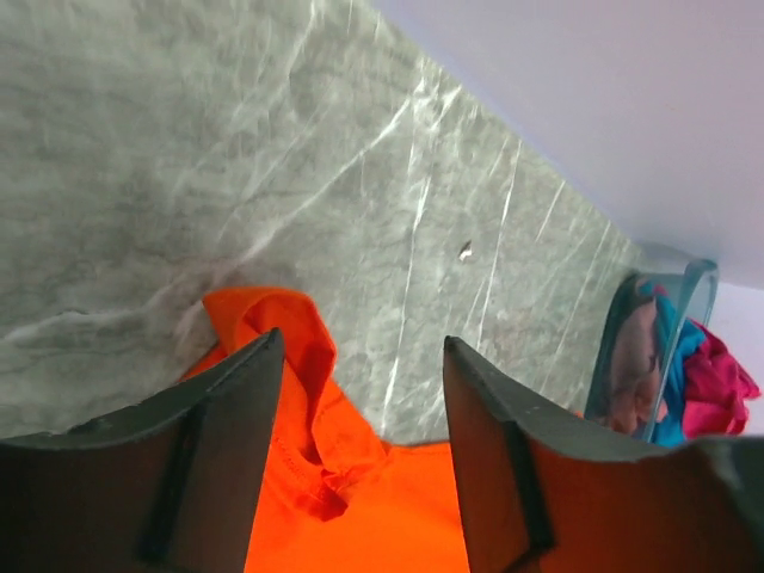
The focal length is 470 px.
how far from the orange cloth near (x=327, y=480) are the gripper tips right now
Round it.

4 inches

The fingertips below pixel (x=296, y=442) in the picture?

no

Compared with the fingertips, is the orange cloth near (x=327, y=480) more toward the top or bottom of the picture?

bottom

